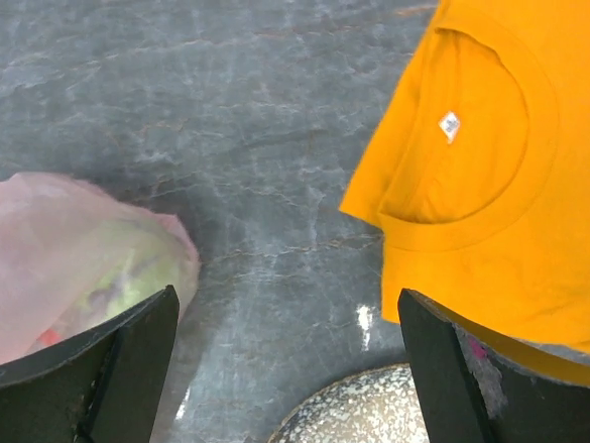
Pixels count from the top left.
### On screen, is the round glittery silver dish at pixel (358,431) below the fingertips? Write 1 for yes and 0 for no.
1

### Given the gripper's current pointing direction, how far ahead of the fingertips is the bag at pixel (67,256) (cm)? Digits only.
5.9

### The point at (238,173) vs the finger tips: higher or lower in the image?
higher

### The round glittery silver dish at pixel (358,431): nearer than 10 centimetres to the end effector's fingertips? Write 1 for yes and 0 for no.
0

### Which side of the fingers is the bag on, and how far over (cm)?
left 12.6

